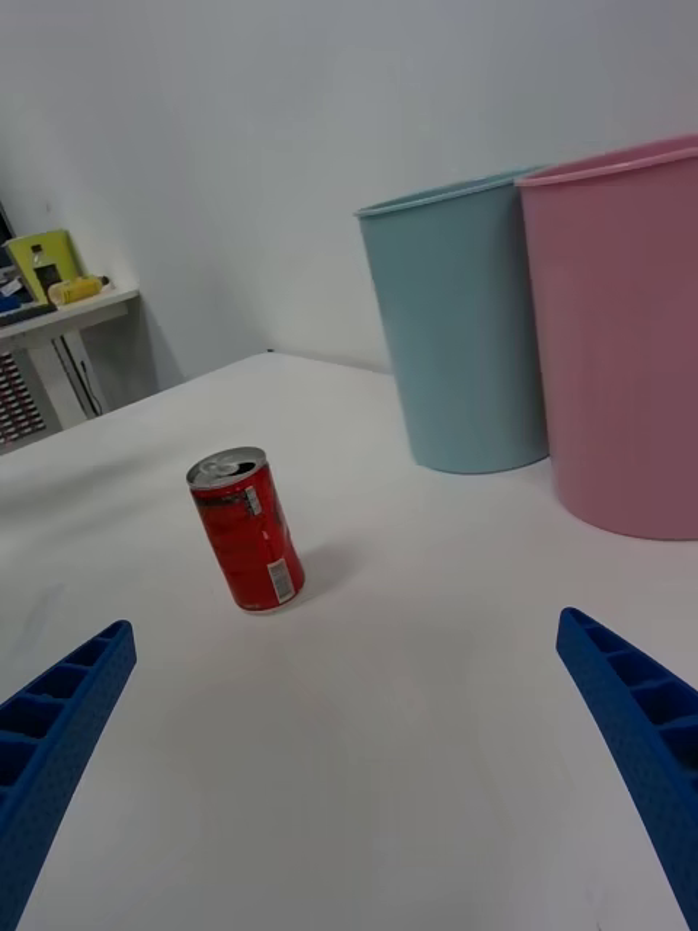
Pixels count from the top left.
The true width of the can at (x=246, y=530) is 5.1 cm.
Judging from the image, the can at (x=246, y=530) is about 11.0 cm long.
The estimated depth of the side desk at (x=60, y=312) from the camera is 158.2 cm.
